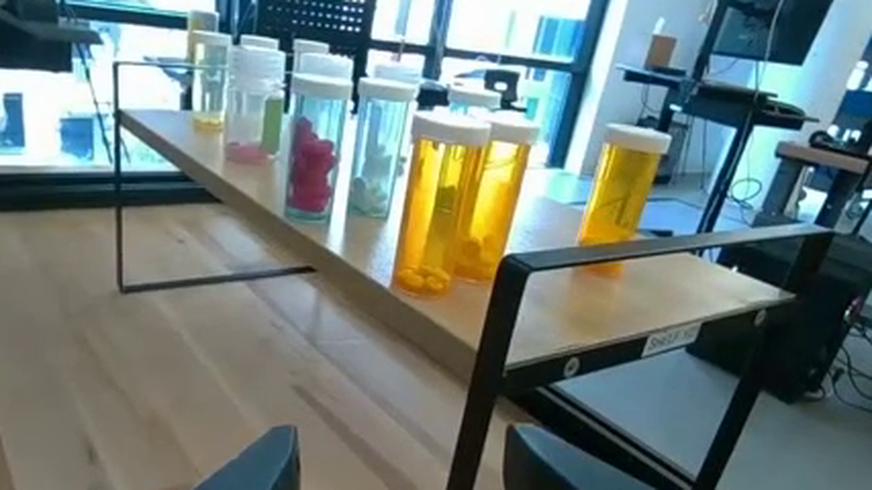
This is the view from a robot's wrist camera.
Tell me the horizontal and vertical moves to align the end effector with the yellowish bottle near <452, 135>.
Right 0.024 m, then up 0.041 m
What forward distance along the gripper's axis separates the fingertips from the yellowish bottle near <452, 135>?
0.139 m
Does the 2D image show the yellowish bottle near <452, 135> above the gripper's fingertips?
Yes
